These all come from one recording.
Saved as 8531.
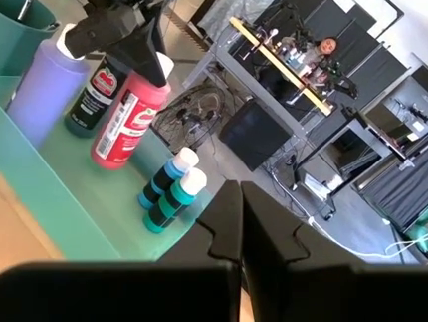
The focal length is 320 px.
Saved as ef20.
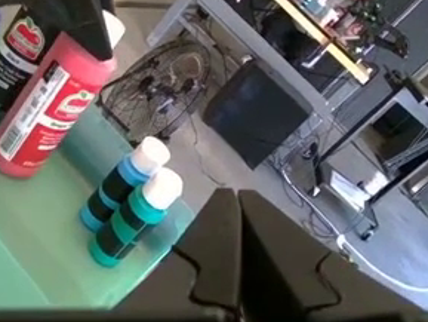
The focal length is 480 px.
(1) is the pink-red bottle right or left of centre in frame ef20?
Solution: Left.
